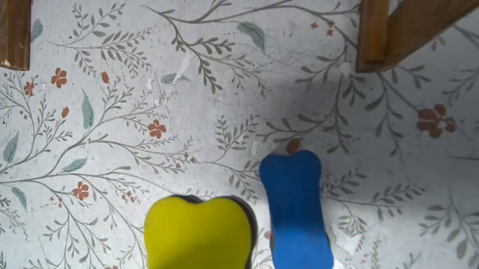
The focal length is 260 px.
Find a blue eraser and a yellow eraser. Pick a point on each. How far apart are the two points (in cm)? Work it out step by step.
Blue eraser: pixel (295, 214), depth ≈ 15.6 cm
Yellow eraser: pixel (196, 246), depth ≈ 8.9 cm
Gap in the image plane ≈ 5.8 cm
Depth gap = 15.6 − 8.9 = 6.7 cm
Total distance = √(gap in the image plane² + depth gap²) = √(5.8² + 6.7²) = 8.9 cm
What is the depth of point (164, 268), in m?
0.089
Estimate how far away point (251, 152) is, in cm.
18.5
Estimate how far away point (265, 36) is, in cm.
18.1
